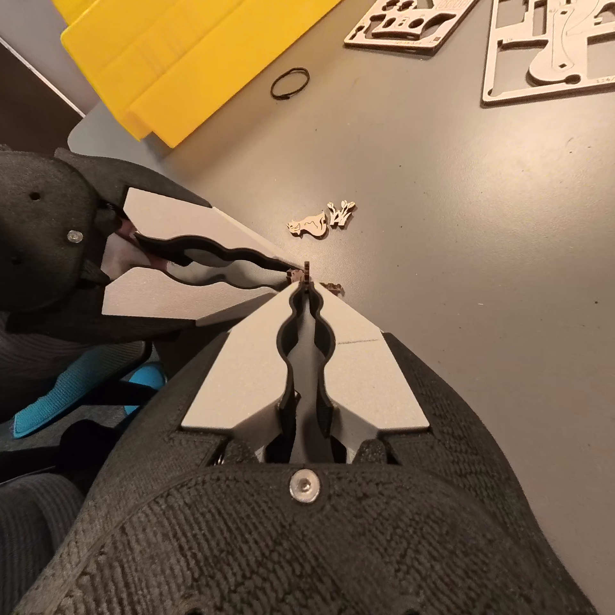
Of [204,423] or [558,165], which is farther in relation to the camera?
[558,165]

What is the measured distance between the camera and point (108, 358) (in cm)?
32.5

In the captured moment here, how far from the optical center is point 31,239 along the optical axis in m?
0.112

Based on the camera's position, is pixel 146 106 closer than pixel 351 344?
No

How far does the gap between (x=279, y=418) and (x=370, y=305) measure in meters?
0.098

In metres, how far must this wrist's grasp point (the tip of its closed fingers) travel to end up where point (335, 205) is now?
0.070

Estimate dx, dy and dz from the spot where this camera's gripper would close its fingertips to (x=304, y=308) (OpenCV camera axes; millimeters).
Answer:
(-2, 14, 10)

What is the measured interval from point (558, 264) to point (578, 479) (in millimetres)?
94

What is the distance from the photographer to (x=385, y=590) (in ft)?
0.126

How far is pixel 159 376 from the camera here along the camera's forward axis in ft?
3.267

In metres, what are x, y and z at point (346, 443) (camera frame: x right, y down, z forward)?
(0.011, 0.039, 0.073)

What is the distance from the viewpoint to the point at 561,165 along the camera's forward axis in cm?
14.1

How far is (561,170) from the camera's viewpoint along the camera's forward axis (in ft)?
0.458

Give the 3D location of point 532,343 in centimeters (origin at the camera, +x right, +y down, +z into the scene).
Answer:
(10.5, 1.7, 12.0)

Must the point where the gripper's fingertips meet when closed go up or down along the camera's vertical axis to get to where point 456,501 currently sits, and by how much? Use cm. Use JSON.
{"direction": "down", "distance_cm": 5.0}

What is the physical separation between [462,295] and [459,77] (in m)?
0.164

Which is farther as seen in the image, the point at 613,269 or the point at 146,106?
the point at 146,106

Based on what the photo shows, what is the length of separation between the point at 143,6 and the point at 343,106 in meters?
0.163

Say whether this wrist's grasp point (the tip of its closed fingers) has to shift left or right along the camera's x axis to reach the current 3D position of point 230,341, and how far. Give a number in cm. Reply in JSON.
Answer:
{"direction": "left", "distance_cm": 2.7}

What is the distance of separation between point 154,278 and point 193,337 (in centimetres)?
7.0

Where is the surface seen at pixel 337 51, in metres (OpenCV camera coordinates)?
(0.028, -0.235, 0.237)

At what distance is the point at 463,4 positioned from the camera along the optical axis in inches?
7.65

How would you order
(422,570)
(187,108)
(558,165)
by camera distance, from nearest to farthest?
(422,570), (558,165), (187,108)

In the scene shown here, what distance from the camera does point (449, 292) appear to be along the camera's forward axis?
0.458ft

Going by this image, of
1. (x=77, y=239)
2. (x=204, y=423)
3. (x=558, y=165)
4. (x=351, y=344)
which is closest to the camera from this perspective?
(x=204, y=423)

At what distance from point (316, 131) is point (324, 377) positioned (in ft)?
0.705

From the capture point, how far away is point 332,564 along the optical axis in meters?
0.041
